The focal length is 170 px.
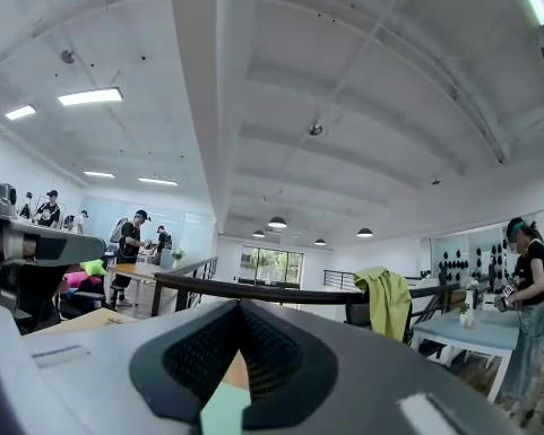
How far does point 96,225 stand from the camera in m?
3.71

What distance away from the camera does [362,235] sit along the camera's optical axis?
523.0 cm

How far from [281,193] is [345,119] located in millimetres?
3311

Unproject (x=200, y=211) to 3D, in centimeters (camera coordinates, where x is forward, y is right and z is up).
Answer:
(508.7, -225.5, 18.1)

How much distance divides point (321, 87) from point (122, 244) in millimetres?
3895

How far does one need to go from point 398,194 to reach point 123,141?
8.49m

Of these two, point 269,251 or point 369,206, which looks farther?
point 269,251

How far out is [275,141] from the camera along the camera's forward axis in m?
3.50

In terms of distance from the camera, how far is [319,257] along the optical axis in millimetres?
8161

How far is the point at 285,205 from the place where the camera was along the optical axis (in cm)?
660.1

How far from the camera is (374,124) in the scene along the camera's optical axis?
2826 millimetres

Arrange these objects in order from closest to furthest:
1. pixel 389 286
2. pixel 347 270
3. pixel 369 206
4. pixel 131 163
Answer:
pixel 389 286 → pixel 131 163 → pixel 369 206 → pixel 347 270

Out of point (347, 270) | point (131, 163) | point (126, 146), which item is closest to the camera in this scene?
point (126, 146)

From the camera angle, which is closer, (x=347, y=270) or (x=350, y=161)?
(x=350, y=161)

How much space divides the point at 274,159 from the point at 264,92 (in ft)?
6.18

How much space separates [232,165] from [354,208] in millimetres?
4947

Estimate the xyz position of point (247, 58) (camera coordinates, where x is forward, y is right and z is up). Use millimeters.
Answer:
(1735, -245, 2102)

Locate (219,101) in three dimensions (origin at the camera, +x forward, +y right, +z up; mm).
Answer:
(1046, -350, 847)

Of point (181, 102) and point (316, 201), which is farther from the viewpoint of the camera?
point (316, 201)

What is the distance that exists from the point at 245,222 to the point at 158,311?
6633 millimetres

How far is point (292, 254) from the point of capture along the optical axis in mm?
7931

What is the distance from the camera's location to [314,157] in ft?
13.02

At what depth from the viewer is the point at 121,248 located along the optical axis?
2028 millimetres
